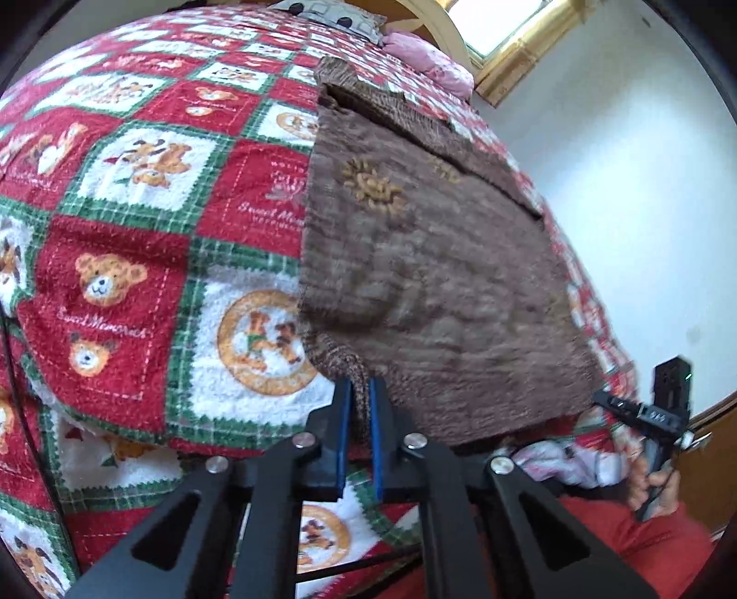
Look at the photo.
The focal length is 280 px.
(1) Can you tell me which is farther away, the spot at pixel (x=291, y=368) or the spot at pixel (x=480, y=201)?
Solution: spot at pixel (x=480, y=201)
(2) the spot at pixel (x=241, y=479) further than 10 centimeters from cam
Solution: No.
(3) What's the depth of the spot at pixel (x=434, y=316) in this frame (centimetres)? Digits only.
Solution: 17.1
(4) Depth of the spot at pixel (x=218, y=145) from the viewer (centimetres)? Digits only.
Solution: 14.1
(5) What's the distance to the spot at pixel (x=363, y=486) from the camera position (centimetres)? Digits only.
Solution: 13.1
